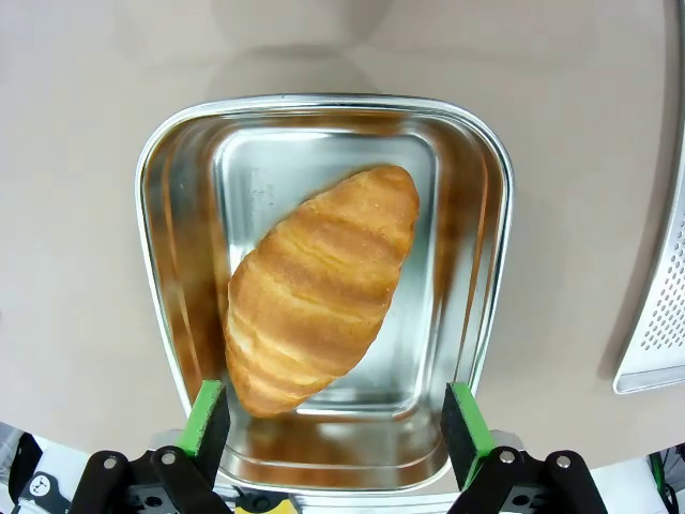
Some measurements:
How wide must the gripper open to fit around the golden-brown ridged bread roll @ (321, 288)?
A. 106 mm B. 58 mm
B
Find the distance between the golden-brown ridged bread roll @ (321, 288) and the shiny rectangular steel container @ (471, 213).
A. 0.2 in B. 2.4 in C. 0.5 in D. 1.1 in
B
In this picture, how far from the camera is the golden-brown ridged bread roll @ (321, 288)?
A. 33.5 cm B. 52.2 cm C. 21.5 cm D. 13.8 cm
D
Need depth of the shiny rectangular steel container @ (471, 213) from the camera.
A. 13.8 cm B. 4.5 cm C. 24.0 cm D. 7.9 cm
A
